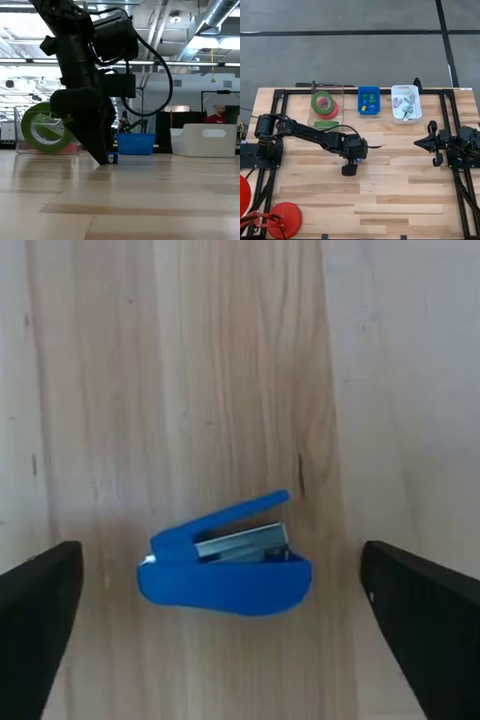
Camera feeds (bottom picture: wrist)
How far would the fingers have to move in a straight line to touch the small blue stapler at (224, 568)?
1.3 centimeters
